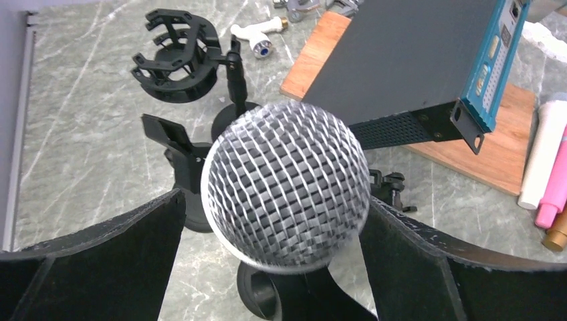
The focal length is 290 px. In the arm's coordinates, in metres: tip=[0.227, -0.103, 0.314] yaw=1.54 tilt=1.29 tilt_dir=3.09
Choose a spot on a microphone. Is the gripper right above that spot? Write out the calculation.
Microphone: at (286, 177)
Where the gripper would land: (270, 196)
Gap right in the image ~ 0.003 m
Gap up in the image ~ -0.008 m (measured parallel to the ground, though from here the point appears above the landing spot)
Image right, in the arm's axes = (cos(yaw), sin(yaw)) = (cos(1.54), sin(1.54)) = (0.031, 1.000)
Image up, in the arm's axes = (-sin(yaw), cos(yaw)) = (-1.000, 0.031)
Move = gap right * image right + gap up * image up = 0.003 * (0.031, 1.000) + (-0.008) * (-1.000, 0.031) = (0.008, 0.003) m
Goal = tip + move = (0.227, -0.103) + (0.008, 0.003) = (0.235, -0.100) m
Length of the move = sqrt(0.008**2 + 0.003**2) = 0.009 m
Lined up (within 0.02 m)? 0.009 < 0.02, so yes
